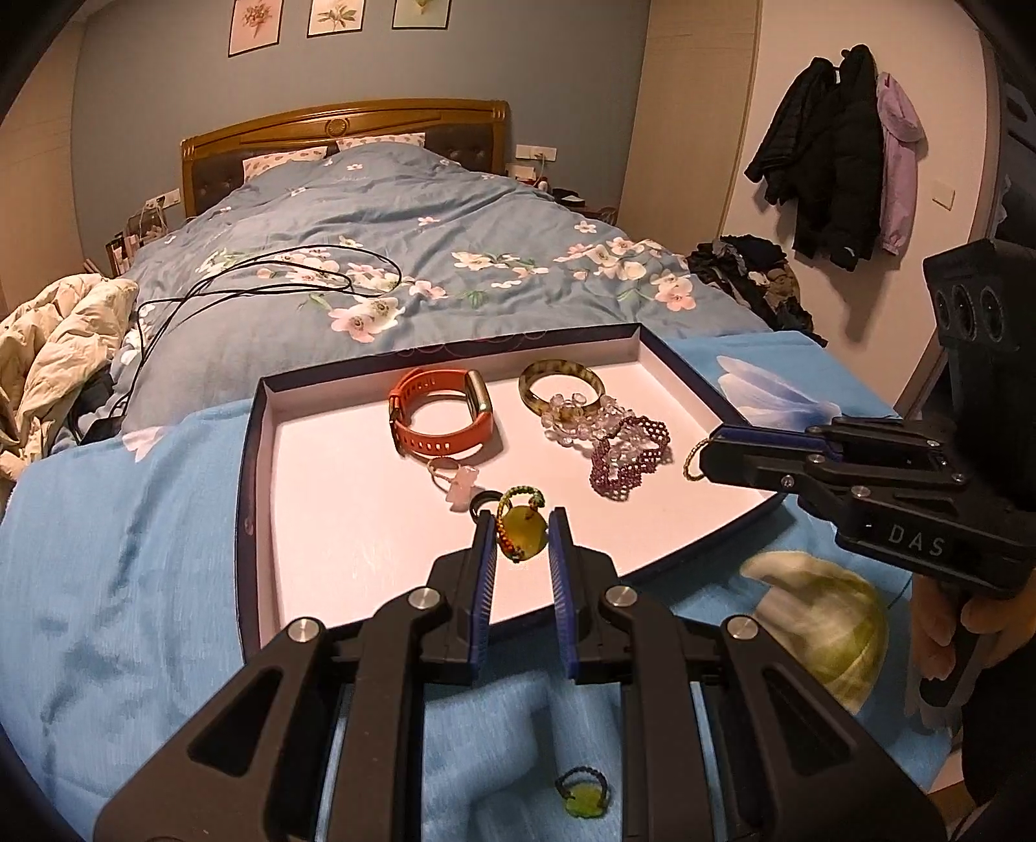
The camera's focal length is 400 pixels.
quick depth q: does the yellow pendant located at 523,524 need to go farther from the cam or closer to the cam to get to the wooden headboard located at 465,133?
a) closer
b) farther
=> b
Assuming the wooden headboard located at 465,133 stays put, should the yellow pendant be carried down or up in the picture to reach it?
a) up
b) down
=> a
